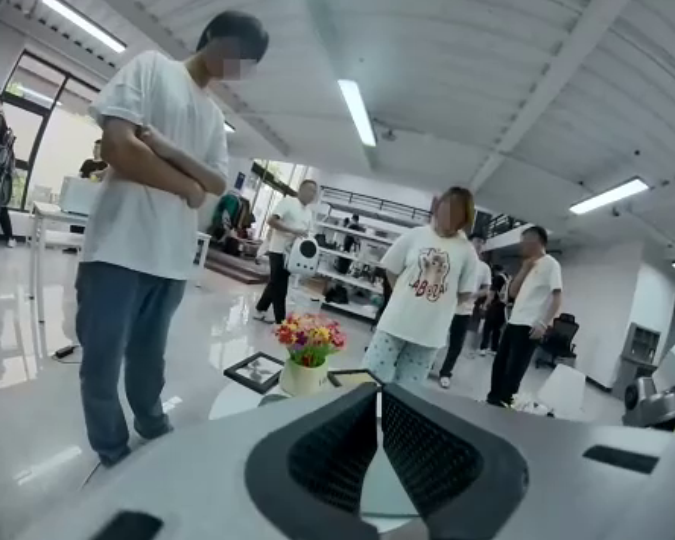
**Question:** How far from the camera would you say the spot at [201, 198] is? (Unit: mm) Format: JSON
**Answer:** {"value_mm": 652}

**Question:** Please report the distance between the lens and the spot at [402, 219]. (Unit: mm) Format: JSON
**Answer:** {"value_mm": 3825}

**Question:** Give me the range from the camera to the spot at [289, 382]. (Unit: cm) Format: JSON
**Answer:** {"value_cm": 50.3}

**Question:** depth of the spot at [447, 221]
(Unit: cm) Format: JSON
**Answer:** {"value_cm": 107.2}

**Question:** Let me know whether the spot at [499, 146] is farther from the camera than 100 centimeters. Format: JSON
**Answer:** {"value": true}

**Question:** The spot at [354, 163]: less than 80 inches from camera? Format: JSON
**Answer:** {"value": false}

